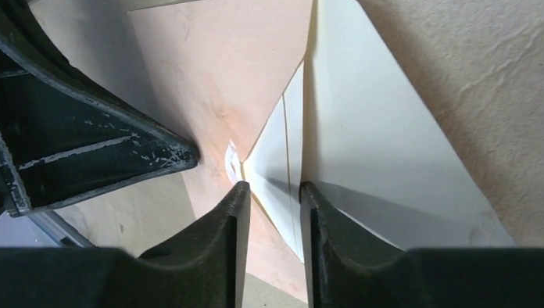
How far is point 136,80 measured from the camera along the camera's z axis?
0.197m

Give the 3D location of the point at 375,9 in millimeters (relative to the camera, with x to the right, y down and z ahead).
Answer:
(31, -43, 100)

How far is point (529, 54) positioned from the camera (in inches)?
3.25

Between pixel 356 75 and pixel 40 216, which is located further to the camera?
pixel 40 216

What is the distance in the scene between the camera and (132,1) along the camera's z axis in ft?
0.544

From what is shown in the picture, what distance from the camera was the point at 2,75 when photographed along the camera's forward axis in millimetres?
143

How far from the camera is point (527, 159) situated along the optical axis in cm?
9.4

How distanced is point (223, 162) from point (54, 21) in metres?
0.156

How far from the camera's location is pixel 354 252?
85mm

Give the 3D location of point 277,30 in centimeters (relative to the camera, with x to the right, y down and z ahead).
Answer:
(0.2, -4.5, 12.3)

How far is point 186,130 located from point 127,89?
0.173 ft

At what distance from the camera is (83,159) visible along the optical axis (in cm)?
16.9

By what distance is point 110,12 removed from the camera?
0.181m

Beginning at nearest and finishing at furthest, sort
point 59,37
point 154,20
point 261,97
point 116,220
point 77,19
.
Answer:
point 261,97
point 154,20
point 77,19
point 59,37
point 116,220

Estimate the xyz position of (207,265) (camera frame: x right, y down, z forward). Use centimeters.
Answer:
(-1.6, 2.7, 8.2)

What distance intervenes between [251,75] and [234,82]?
1.1cm

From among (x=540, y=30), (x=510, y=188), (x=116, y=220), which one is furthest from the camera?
(x=116, y=220)

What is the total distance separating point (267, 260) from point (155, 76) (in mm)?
121

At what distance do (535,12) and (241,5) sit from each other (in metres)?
0.092

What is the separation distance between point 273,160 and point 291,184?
14mm

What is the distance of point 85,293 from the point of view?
3.7cm

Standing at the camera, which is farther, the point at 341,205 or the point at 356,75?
the point at 341,205

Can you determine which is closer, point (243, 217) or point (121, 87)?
point (243, 217)
